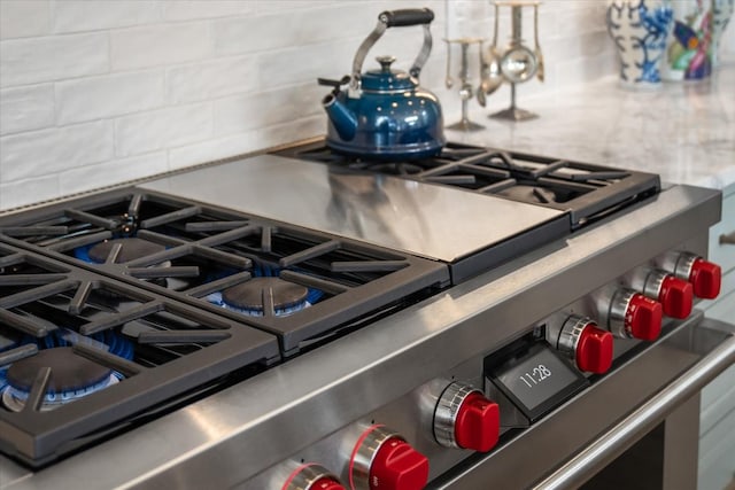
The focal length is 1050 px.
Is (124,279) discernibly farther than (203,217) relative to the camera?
No

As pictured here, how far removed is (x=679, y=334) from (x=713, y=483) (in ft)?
1.80

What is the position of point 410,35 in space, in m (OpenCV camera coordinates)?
(0.09, -0.45, 2.24)

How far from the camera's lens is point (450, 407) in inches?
43.8

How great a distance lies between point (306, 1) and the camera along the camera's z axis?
1972 mm

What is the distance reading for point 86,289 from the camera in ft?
3.67

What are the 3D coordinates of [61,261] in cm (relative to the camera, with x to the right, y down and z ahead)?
(-36, 2, 125)

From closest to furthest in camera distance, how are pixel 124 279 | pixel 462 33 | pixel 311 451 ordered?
pixel 311 451 → pixel 124 279 → pixel 462 33

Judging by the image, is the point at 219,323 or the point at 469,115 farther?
the point at 469,115

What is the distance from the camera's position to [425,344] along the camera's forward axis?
3.54 feet

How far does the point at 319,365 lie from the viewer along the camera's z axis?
3.32ft

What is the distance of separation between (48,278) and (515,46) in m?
1.42

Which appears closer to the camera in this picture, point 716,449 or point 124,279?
point 124,279

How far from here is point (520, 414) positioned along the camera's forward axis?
47.4 inches

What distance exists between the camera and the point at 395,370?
3.42 ft

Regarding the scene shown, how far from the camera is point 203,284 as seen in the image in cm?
128

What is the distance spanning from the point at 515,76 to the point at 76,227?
119cm

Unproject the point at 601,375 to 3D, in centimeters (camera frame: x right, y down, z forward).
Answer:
(32, 18, 142)

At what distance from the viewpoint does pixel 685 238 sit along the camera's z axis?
5.22ft

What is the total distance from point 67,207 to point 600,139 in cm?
109

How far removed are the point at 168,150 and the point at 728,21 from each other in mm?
1770

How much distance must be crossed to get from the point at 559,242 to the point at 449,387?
360 millimetres

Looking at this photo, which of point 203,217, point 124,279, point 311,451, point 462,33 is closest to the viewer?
point 311,451
